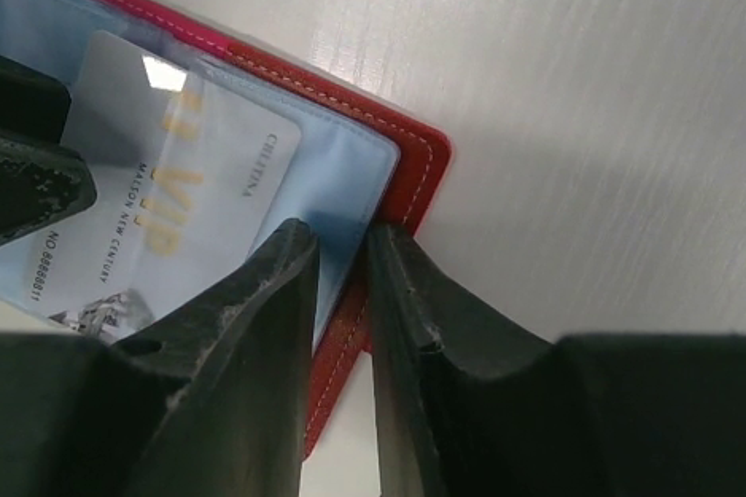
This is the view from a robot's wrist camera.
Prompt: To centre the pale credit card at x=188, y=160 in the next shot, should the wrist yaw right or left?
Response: Left.

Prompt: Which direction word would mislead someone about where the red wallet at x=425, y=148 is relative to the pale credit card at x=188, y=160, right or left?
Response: Left.

